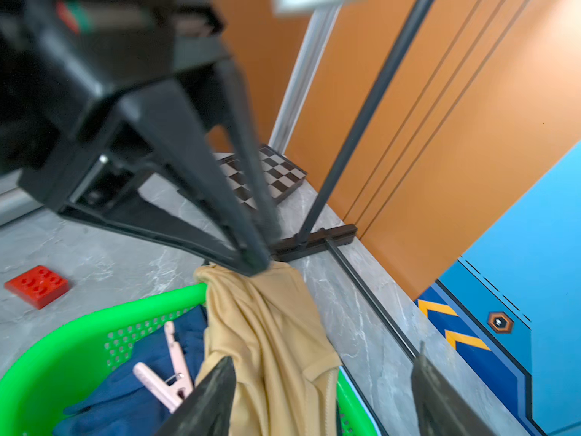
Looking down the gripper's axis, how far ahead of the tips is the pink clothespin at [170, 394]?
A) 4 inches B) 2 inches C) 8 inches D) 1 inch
B
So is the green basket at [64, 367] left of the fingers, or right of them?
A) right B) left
B
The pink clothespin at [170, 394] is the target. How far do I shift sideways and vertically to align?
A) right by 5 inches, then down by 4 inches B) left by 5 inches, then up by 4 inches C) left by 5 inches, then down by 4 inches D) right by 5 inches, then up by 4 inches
C
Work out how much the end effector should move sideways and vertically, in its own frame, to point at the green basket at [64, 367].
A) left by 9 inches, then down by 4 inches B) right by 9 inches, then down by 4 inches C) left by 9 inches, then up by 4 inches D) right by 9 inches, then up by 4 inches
A
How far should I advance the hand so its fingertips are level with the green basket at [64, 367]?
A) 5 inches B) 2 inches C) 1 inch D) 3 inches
D
